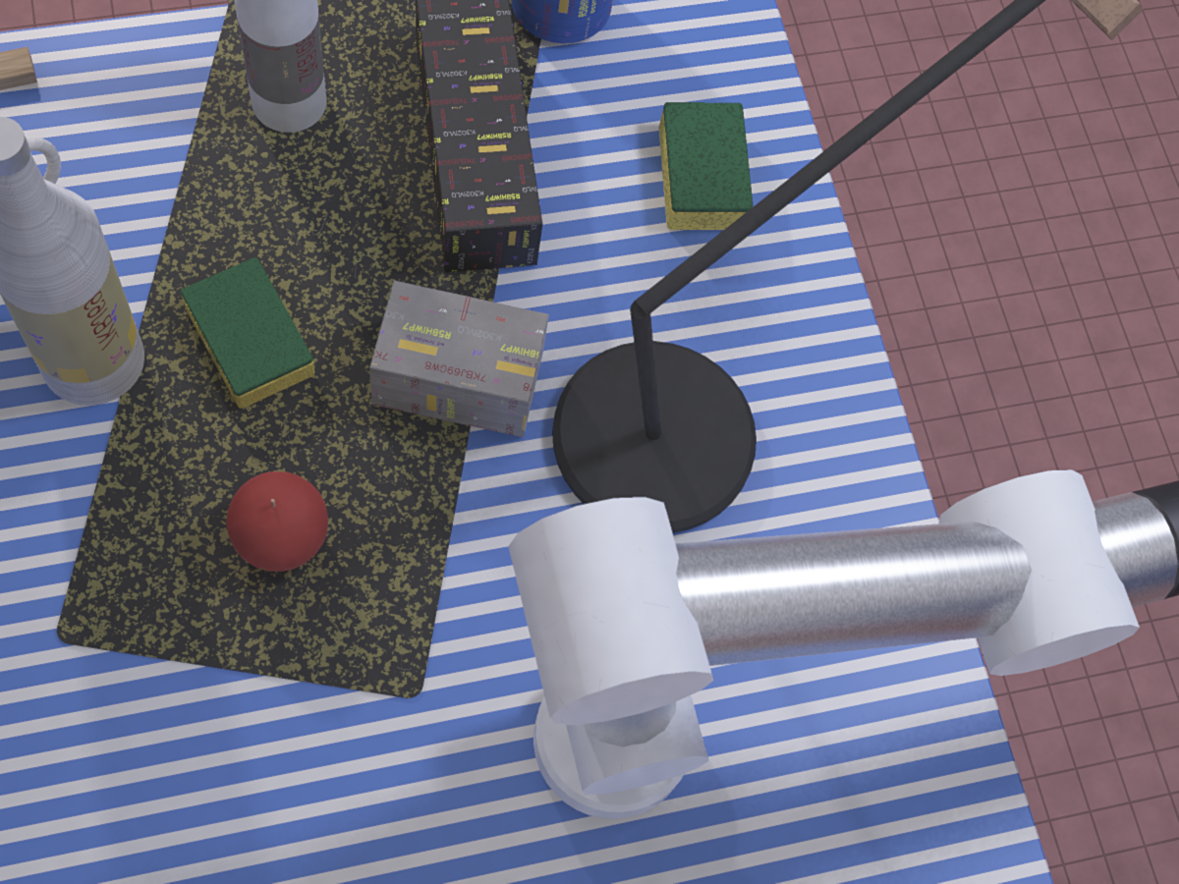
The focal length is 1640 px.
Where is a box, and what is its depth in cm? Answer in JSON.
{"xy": [458, 359], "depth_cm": 118.4}
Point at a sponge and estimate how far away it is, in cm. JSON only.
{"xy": [704, 164], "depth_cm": 130.6}
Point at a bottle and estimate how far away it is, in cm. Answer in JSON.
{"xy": [62, 282], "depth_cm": 104.7}
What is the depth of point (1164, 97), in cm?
235.9
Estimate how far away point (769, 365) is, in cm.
128.4
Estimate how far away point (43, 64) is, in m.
1.323
